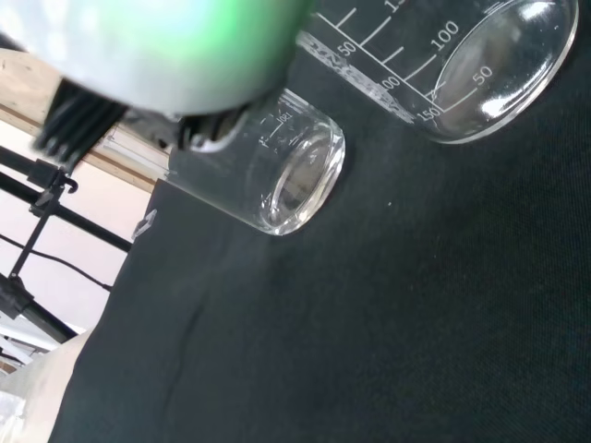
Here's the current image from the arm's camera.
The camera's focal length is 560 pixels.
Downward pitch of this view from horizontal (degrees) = 24°
